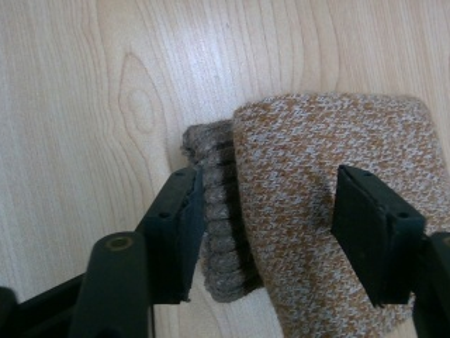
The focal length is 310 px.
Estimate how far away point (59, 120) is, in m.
0.154
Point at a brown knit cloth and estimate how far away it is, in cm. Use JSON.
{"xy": [231, 273], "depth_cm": 13.2}
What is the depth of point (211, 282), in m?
0.134
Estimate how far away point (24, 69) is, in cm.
15.1
